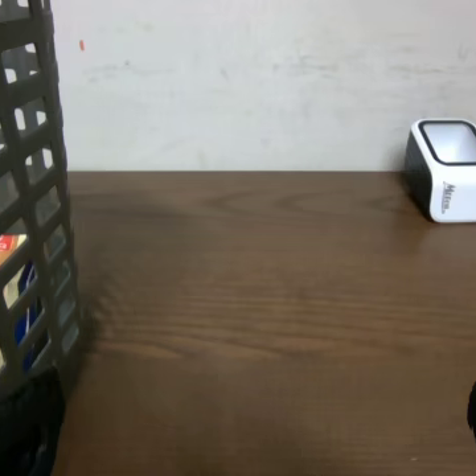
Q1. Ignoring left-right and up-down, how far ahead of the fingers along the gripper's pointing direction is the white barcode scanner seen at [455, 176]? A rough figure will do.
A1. Ignoring sideways offset, the white barcode scanner seen at [455, 176] is ahead of the fingertips along the tool axis by 0.38 m.

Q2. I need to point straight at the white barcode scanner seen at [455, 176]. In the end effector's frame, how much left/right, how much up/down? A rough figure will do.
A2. In the tool frame, pointing the fingers straight at the white barcode scanner seen at [455, 176] calls for a shift of 0.21 m right and 0.07 m down.

